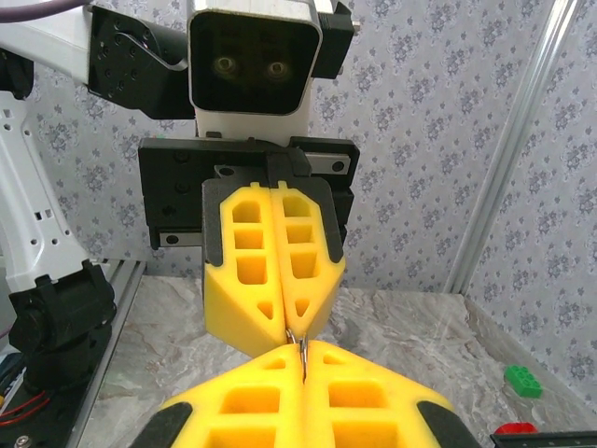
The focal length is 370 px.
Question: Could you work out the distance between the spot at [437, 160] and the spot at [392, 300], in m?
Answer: 0.315 metres

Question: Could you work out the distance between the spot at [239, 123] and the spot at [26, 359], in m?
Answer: 0.402 metres

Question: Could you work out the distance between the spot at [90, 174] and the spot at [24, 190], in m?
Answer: 0.323 metres

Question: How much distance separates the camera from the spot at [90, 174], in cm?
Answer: 64.9 centimetres

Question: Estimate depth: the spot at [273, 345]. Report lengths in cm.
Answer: 11.2 centimetres

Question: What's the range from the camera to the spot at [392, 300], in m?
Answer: 0.769 metres

